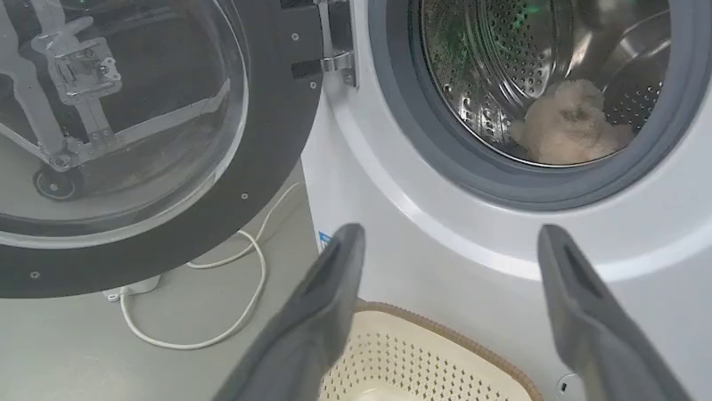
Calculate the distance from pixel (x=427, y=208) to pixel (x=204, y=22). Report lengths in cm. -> 32.0
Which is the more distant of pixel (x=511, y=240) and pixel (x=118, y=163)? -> pixel (x=511, y=240)
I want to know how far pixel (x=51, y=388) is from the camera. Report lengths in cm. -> 74.1
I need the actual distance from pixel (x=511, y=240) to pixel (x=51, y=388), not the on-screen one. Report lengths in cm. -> 73.8
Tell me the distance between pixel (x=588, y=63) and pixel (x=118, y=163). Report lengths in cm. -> 68.2
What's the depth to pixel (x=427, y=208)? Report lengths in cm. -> 56.6
